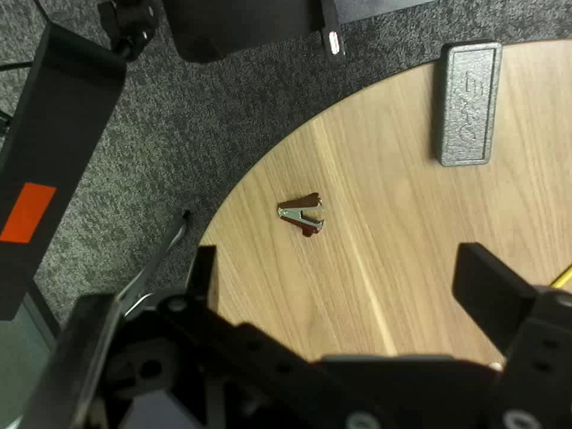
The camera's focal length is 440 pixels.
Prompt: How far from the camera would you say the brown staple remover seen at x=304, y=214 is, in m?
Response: 0.567 m

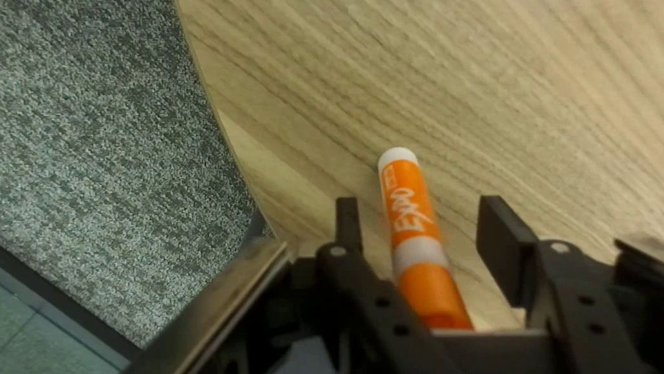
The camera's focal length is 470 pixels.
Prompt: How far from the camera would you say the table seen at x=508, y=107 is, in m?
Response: 0.196 m

